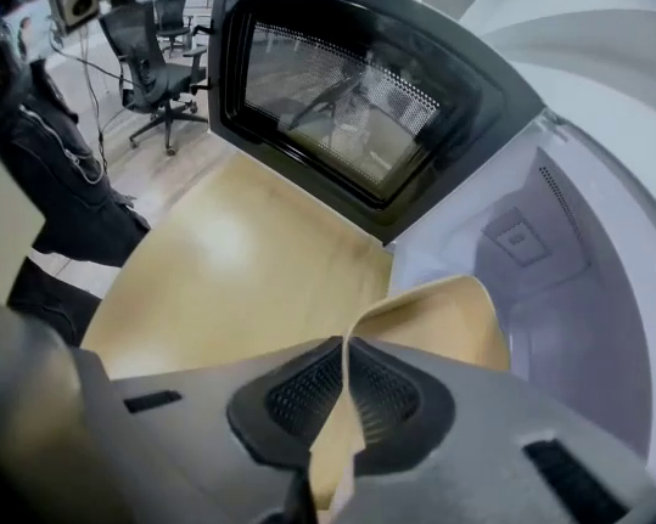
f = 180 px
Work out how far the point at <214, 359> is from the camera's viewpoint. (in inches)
7
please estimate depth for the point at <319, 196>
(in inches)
10
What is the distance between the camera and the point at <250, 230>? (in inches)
9
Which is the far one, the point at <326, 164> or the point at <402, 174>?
point at <326, 164>
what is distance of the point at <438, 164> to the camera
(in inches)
6
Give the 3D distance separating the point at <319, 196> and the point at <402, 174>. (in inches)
5
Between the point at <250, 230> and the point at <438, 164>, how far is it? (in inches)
9
